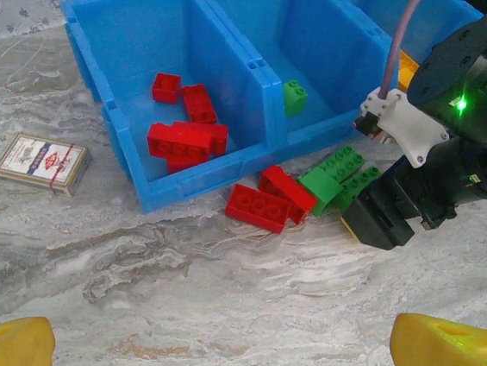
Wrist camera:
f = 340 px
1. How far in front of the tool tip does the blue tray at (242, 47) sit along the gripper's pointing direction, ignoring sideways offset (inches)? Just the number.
12.3
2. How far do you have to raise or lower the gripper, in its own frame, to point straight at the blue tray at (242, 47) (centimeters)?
7.1 up
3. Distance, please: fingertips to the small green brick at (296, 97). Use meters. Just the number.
0.394
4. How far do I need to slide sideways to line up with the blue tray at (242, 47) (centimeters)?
2.3 to the right
